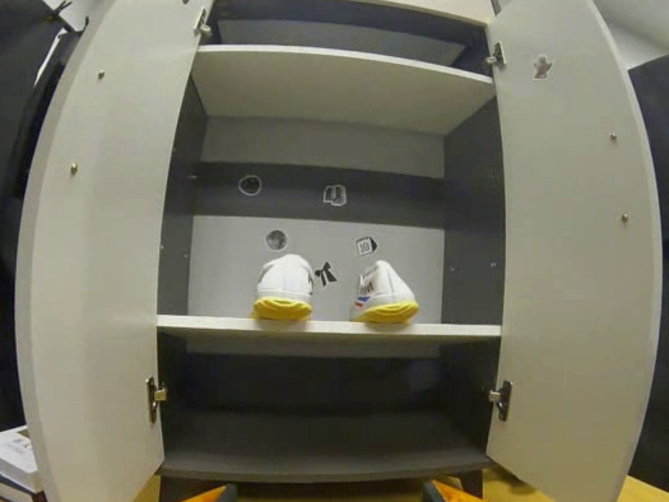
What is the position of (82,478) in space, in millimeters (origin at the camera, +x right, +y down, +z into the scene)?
(-222, 207, 247)

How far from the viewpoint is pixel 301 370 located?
70.5 cm

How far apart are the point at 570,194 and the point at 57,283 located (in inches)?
20.44

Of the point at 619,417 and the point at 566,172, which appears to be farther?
the point at 566,172

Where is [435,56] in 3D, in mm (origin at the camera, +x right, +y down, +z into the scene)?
(202, -473, 754)

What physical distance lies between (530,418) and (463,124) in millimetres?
602

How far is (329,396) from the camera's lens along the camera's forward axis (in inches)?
27.88

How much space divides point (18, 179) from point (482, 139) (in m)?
1.084

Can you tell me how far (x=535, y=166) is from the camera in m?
0.488

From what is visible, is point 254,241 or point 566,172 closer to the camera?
point 566,172

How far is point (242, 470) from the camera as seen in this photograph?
17.35 inches

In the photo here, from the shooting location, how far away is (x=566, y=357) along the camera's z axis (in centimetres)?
39.4

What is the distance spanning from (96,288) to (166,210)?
0.240 meters

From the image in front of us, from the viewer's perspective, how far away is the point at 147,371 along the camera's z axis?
44.6cm

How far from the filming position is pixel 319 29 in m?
0.701

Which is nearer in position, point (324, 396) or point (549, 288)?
point (549, 288)

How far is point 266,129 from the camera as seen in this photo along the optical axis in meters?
0.768

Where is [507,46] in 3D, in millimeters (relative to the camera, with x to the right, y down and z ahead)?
(263, -381, 530)

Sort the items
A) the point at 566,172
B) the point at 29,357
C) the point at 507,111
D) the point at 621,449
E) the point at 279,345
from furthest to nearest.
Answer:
the point at 279,345
the point at 507,111
the point at 566,172
the point at 621,449
the point at 29,357

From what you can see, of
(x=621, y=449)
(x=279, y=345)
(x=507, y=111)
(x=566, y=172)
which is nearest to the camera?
(x=621, y=449)

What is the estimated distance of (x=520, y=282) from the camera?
1.658 ft

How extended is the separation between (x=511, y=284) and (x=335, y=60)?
18.16 inches

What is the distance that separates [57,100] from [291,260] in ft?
1.164
